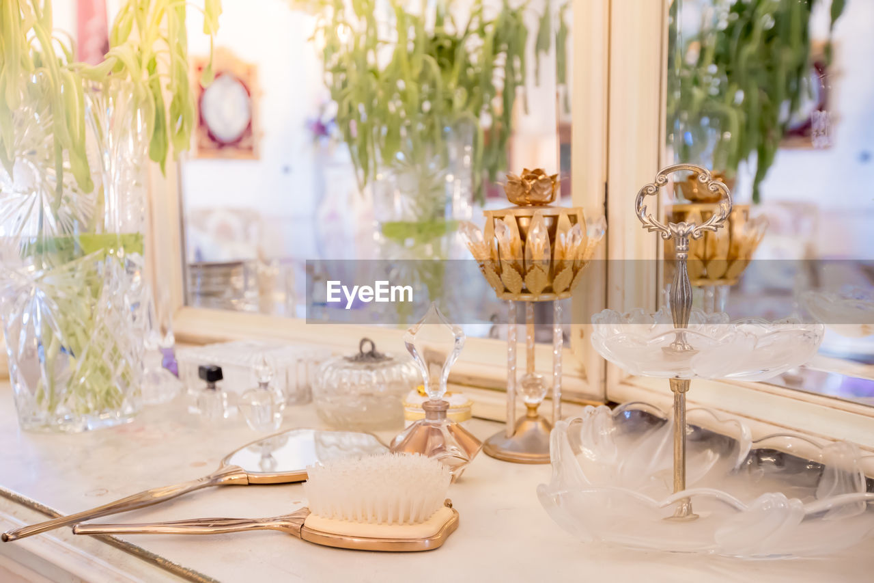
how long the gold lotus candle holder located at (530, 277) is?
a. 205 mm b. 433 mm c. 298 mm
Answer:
a. 205 mm
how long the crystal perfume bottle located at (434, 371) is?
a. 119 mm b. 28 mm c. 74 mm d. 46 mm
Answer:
a. 119 mm
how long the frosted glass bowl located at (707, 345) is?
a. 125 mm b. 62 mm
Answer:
a. 125 mm
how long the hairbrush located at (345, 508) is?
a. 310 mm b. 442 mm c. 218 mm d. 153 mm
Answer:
c. 218 mm
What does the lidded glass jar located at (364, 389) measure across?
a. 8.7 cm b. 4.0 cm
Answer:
a. 8.7 cm
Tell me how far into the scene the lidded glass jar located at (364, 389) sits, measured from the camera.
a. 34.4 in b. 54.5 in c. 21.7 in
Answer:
a. 34.4 in
